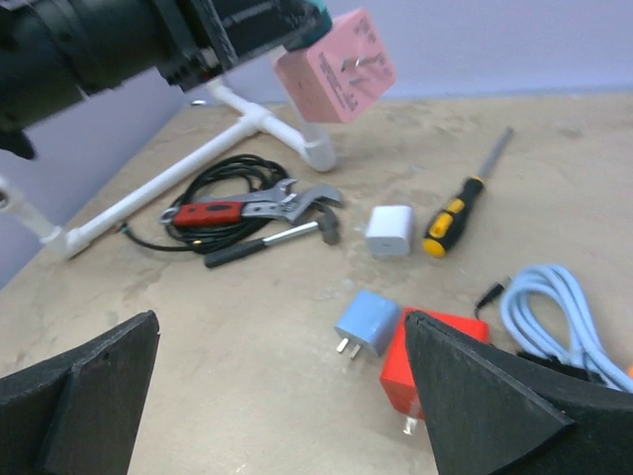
If someone wants to set a spoon beside the red cube socket seen at (397, 375) on the same side as the gripper, which side, right or left, in the camera's view should they use?
Left
Relative to the red cube socket seen at (397, 375), which way, right or left in the camera view, is the gripper's sideways misalignment?
Left
Swiping the blue charger seen at (367, 324) toward the gripper: right or left, from the camera's view?
Left
